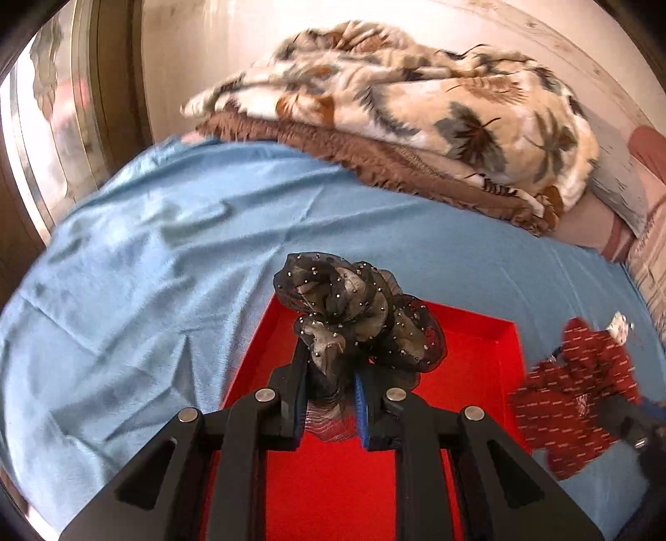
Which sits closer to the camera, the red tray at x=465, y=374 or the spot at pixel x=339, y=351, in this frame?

spot at pixel x=339, y=351

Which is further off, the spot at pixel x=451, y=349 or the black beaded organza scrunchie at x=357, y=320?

spot at pixel x=451, y=349

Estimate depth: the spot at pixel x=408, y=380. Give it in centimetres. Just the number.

10.5

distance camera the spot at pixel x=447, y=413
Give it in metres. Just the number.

0.070

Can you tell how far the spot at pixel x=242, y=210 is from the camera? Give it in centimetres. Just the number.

33.9

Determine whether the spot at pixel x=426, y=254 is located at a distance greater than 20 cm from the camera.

yes

